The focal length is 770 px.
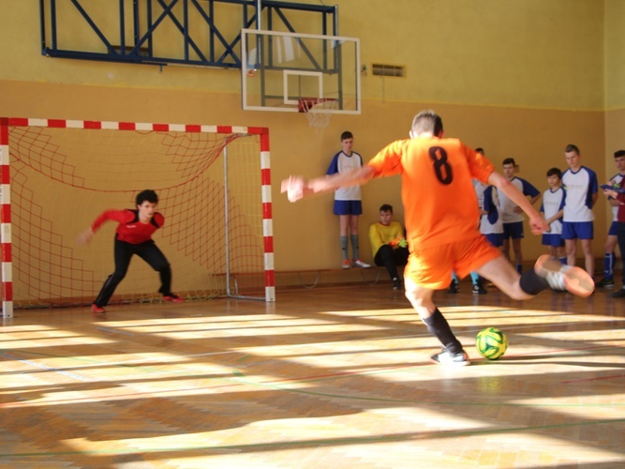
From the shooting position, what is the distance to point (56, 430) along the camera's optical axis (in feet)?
13.0

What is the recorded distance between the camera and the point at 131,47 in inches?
450

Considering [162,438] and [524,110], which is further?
[524,110]

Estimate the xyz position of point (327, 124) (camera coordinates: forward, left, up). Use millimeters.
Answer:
(12751, -247, 1813)

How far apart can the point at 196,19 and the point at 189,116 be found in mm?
1499

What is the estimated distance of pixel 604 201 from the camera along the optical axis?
15322 millimetres

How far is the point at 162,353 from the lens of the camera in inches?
252

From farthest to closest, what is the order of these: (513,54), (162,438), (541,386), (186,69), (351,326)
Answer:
(513,54), (186,69), (351,326), (541,386), (162,438)

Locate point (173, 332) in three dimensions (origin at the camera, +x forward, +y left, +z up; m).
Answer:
(7.67, 1.37, -0.97)

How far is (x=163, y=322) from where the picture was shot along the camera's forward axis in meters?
8.54

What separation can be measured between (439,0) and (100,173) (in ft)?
22.1

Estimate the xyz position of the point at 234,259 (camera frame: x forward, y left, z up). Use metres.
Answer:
(12.18, 1.22, -0.39)

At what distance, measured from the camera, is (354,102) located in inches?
483

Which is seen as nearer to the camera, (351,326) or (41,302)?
(351,326)

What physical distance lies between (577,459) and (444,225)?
6.51ft

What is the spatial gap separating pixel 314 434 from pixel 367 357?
2.21 m

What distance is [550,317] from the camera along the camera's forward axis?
26.9ft

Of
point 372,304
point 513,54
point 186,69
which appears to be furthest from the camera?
point 513,54

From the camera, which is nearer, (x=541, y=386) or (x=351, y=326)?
(x=541, y=386)

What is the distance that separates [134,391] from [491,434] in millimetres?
2299

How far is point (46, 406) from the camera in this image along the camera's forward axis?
4.49 m

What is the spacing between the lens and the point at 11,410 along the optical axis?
4.41 meters

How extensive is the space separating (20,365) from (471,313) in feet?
16.1
